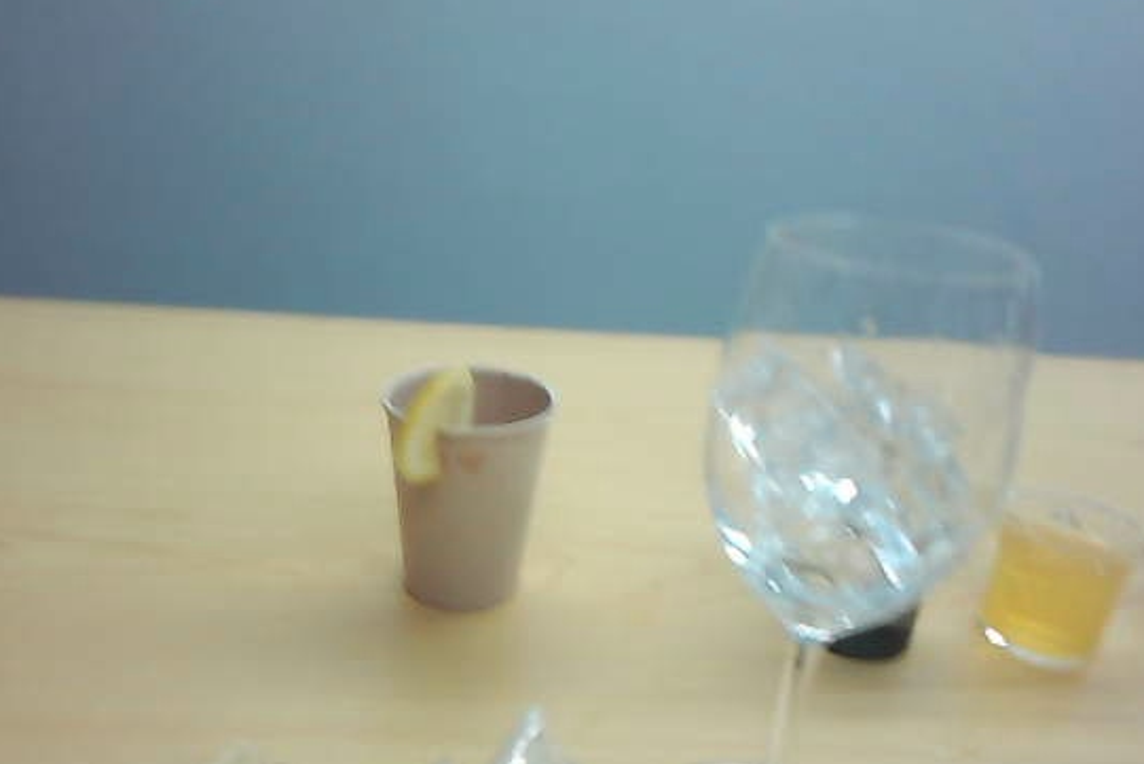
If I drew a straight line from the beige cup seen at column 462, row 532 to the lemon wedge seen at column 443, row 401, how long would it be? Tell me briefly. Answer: Looks like 6.2cm.
